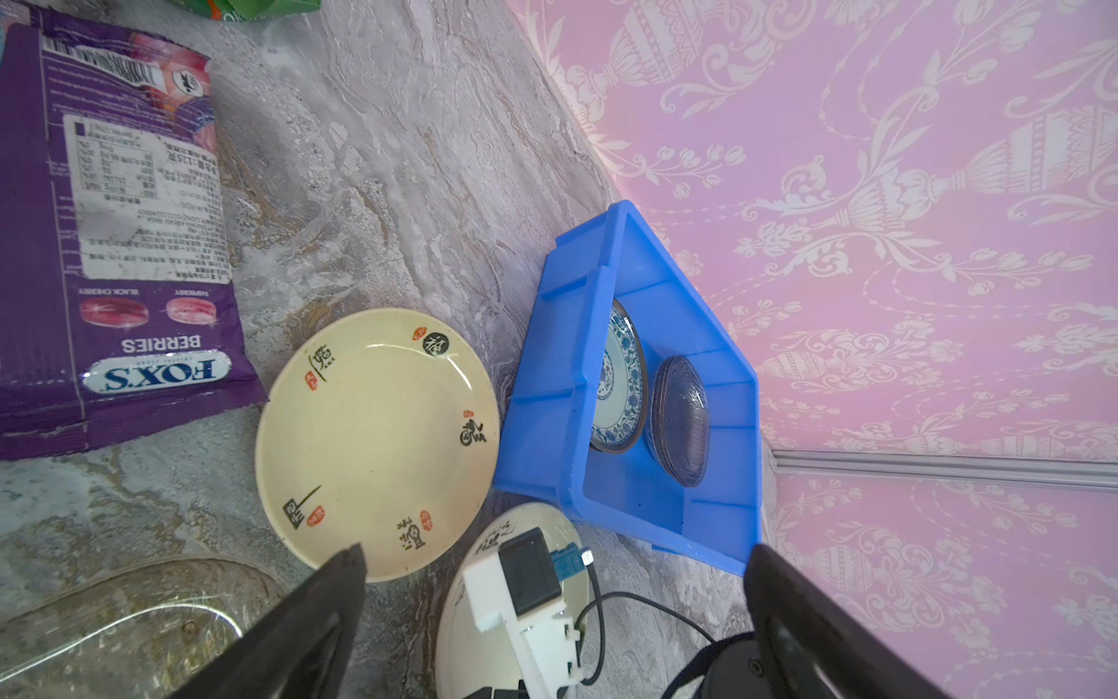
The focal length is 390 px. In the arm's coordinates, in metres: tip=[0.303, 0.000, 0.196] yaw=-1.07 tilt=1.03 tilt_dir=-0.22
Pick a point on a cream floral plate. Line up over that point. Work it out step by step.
Cream floral plate: at (378, 433)
Spot straight below the gripper: (302, 502)
Error right in the picture ≈ 0.040 m
Error up in the picture ≈ 0.035 m
Picture right, in the arm's axes = (cos(yaw), sin(yaw)) = (cos(-1.07), sin(-1.07)) = (0.480, -0.877)
Picture up, in the arm's axes = (-sin(yaw), cos(yaw)) = (0.877, 0.480)
Move = error right · picture right + error up · picture up = 0.040 · (0.480, -0.877) + 0.035 · (0.877, 0.480) = (0.050, -0.018) m
Target = tip + move = (0.303, 0.000) + (0.050, -0.018) = (0.353, -0.018) m
Length of the move = √(0.050² + (-0.018)²) = 0.053 m
Lined up before moving (within 0.02 m)? 0.053 ≥ 0.02, so no
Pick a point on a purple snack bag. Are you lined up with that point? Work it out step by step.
Purple snack bag: at (122, 341)
Spot straight below the gripper: (302, 502)
Error right in the picture ≈ -0.077 m
Error up in the picture ≈ 0.066 m
Picture right, in the arm's axes = (cos(yaw), sin(yaw)) = (cos(-1.07), sin(-1.07)) = (0.480, -0.877)
Picture up, in the arm's axes = (-sin(yaw), cos(yaw)) = (0.877, 0.480)
Move = error right · picture right + error up · picture up = -0.077 · (0.480, -0.877) + 0.066 · (0.877, 0.480) = (0.021, 0.099) m
Target = tip + move = (0.303, 0.000) + (0.021, 0.099) = (0.324, 0.099) m
Length of the move = √(0.021² + 0.099²) = 0.101 m
Lined up (within 0.02 m)? 0.101 ≥ 0.02, so no
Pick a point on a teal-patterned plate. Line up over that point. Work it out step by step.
Teal-patterned plate: at (623, 387)
Spot straight below the gripper: (302, 502)
Error right in the picture ≈ 0.292 m
Error up in the picture ≈ 0.084 m
Picture right, in the arm's axes = (cos(yaw), sin(yaw)) = (cos(-1.07), sin(-1.07)) = (0.480, -0.877)
Picture up, in the arm's axes = (-sin(yaw), cos(yaw)) = (0.877, 0.480)
Move = error right · picture right + error up · picture up = 0.292 · (0.480, -0.877) + 0.084 · (0.877, 0.480) = (0.214, -0.216) m
Target = tip + move = (0.303, 0.000) + (0.214, -0.216) = (0.517, -0.216) m
Length of the move = √(0.214² + (-0.216)²) = 0.304 m
Lined up before moving (within 0.02 m)? 0.304 ≥ 0.02, so no
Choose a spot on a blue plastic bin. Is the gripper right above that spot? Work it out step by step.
Blue plastic bin: at (607, 260)
Spot straight below the gripper: (302, 502)
Error right in the picture ≈ 0.164 m
Error up in the picture ≈ 0.159 m
Picture right, in the arm's axes = (cos(yaw), sin(yaw)) = (cos(-1.07), sin(-1.07)) = (0.480, -0.877)
Picture up, in the arm's axes = (-sin(yaw), cos(yaw)) = (0.877, 0.480)
Move = error right · picture right + error up · picture up = 0.164 · (0.480, -0.877) + 0.159 · (0.877, 0.480) = (0.218, -0.068) m
Target = tip + move = (0.303, 0.000) + (0.218, -0.068) = (0.521, -0.068) m
Length of the move = √(0.218² + (-0.068)²) = 0.228 m
Lined up (within 0.02 m)? 0.228 ≥ 0.02, so no
